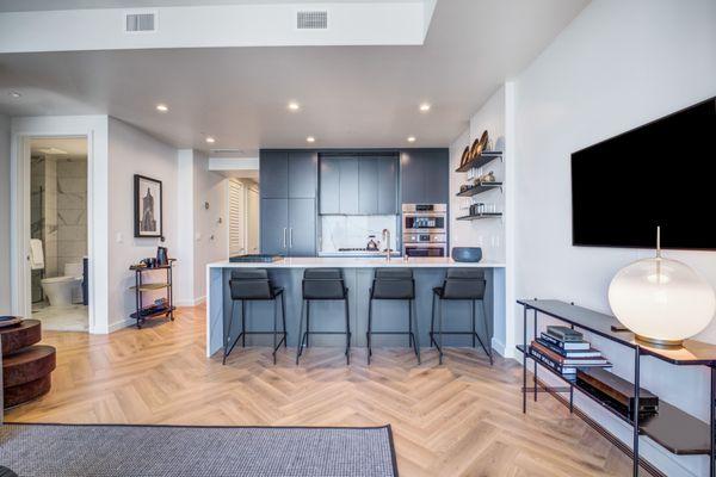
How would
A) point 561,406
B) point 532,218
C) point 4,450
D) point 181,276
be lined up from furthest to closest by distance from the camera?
point 181,276
point 532,218
point 561,406
point 4,450

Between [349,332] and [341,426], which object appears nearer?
[341,426]

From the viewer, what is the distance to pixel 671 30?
5.03 ft

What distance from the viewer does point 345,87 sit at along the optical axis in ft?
10.6

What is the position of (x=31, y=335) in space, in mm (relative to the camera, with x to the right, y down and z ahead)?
(-2525, 752, 2459)

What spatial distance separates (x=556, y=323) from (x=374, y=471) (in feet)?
5.79

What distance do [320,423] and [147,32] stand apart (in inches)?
127

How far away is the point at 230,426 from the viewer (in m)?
2.03

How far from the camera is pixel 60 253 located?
5.94 m

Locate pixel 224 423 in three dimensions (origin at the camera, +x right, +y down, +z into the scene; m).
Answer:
(-0.86, 1.20, 2.06)

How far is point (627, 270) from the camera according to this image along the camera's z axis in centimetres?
146

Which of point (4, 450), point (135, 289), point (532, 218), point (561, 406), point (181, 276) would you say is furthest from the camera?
point (181, 276)

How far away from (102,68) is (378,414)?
3.73m

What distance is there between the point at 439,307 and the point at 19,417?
134 inches

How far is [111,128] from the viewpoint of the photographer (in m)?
4.07

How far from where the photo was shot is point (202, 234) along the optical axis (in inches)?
232

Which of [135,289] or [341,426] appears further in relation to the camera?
[135,289]

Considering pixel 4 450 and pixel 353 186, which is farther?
pixel 353 186

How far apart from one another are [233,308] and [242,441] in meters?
1.67

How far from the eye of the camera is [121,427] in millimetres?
2000

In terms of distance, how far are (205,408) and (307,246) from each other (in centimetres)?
354

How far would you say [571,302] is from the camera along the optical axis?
2.26 m

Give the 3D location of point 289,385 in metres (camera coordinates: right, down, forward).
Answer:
(-0.56, 1.20, 2.59)
